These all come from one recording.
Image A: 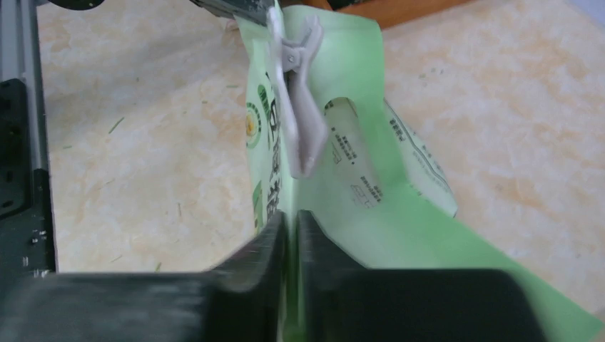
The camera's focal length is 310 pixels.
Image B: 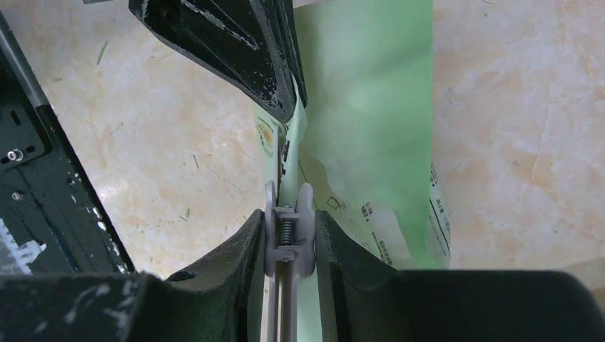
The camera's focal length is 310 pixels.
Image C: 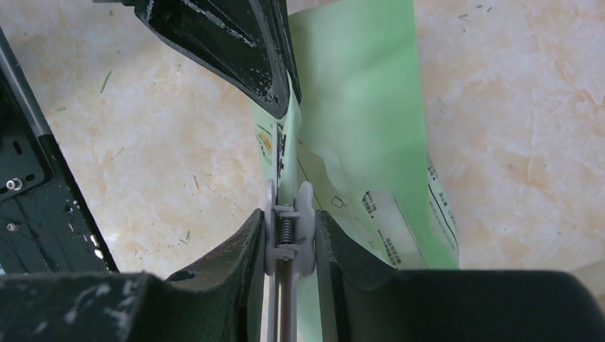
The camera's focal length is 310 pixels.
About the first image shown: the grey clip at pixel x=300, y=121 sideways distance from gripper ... right: 0.1 in
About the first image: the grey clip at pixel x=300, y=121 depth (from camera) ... 5.1 in
